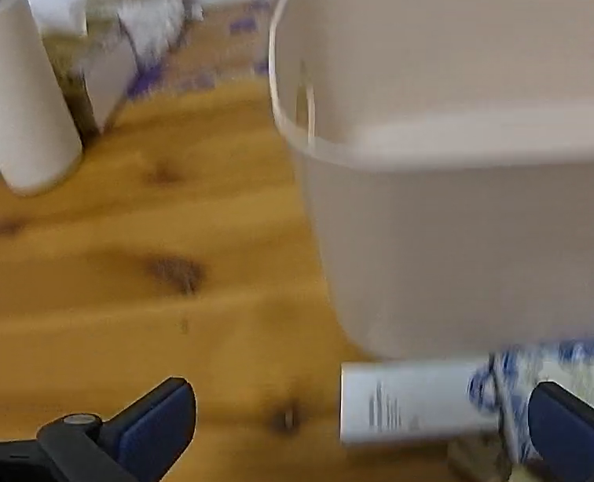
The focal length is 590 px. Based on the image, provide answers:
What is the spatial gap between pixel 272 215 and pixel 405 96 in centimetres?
11.4

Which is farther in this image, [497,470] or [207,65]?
[207,65]

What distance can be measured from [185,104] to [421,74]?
191 millimetres

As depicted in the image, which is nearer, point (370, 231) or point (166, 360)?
point (370, 231)

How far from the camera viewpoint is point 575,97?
347 mm

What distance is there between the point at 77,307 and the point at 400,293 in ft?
0.625

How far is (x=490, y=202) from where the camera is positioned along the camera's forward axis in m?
0.161

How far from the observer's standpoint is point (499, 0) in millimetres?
311

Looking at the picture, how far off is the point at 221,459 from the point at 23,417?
10.8cm

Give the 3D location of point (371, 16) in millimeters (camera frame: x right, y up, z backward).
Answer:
(41, 131, -320)

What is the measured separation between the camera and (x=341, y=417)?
0.216m

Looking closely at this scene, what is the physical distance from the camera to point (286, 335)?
0.267 metres

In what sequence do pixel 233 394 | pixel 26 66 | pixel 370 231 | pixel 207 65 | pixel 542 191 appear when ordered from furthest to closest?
pixel 207 65 > pixel 26 66 > pixel 233 394 > pixel 370 231 > pixel 542 191

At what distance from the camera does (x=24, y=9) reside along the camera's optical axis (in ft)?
1.084

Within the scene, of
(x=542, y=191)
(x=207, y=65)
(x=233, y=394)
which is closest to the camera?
(x=542, y=191)

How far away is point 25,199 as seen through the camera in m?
0.391

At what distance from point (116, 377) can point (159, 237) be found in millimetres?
95

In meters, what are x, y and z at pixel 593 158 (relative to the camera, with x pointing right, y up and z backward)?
(0.081, 0.023, -0.145)

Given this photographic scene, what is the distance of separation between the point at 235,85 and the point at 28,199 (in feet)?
0.600

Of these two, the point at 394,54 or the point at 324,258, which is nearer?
the point at 324,258

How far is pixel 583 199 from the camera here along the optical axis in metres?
0.156

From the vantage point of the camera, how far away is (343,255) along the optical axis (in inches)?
7.63

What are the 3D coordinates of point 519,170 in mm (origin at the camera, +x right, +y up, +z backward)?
(60, 19, -151)
